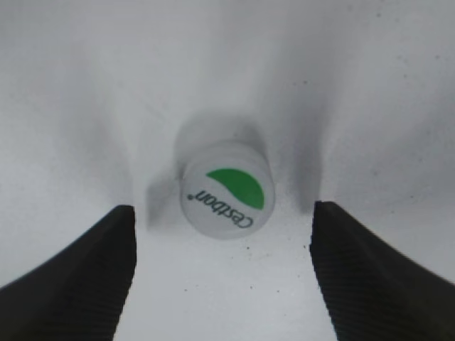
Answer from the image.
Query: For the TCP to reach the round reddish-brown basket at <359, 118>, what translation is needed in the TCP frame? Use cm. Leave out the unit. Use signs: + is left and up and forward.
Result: no round reddish-brown basket visible
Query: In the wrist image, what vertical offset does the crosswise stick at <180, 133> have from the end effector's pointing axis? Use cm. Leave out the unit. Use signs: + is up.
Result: no crosswise stick visible
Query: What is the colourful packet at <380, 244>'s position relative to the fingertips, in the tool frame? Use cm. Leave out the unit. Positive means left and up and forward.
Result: not in this picture
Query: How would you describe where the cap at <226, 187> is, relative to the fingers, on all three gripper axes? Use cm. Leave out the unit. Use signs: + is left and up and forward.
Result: (+0.0, +2.0, -0.6)
